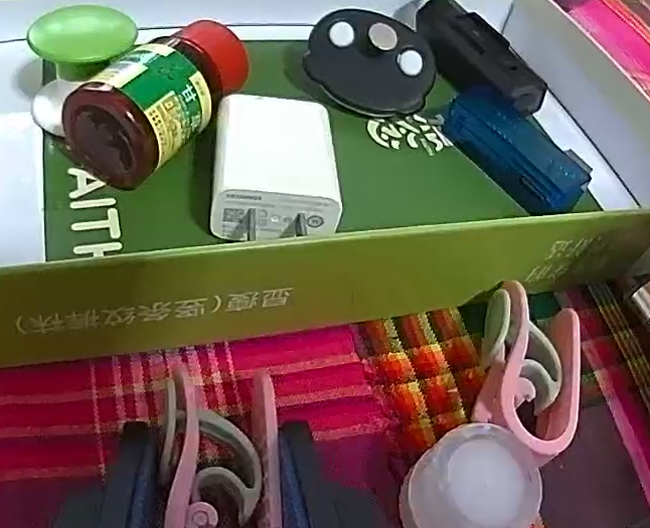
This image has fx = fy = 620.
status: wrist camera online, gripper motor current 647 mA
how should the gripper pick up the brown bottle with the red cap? Grip it gently around the middle of its body, since it's lying on its side and could roll.
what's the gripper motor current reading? 647 mA
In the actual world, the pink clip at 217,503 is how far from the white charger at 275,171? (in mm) ~81 millimetres
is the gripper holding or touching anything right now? It doesn't appear to be holding anything; the pink and grey clip is between the jaws in view, but no grip is clear.
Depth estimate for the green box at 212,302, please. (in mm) ~127 millimetres
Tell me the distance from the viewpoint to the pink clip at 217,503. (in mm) ~121 millimetres
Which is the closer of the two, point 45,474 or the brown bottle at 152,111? point 45,474
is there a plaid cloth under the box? Yes, a colourful plaid cloth is under it.
